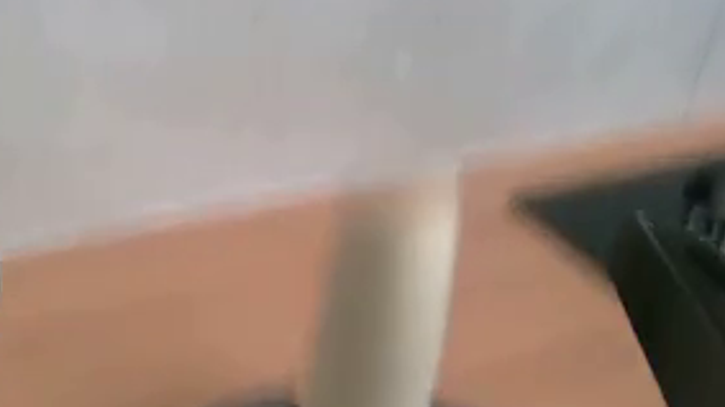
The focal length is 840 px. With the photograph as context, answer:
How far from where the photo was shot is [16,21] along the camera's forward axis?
581mm

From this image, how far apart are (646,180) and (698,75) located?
22.0 cm

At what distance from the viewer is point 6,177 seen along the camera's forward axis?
63.5 centimetres

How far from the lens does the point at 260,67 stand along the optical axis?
2.311ft

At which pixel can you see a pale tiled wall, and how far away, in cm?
(70, 19), 60.2 cm

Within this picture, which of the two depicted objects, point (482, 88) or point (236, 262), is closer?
point (236, 262)

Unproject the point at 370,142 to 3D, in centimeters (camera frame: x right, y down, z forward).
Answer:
(0.5, -5.8, 81.0)

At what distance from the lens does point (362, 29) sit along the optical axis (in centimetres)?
74.0

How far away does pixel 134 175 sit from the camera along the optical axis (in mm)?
693

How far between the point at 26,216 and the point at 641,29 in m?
0.648

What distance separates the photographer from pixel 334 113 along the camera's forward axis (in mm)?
770

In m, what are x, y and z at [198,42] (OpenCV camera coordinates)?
(-0.131, -0.128, 0.664)

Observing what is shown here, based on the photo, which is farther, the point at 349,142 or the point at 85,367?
the point at 349,142

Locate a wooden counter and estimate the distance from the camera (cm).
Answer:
(121, 311), 58.7 cm

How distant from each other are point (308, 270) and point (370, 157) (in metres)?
0.199

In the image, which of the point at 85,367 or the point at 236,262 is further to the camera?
the point at 236,262

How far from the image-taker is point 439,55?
80.1 centimetres

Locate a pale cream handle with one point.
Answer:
(385,334)

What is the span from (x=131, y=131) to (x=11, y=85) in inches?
4.13

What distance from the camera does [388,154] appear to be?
0.832m
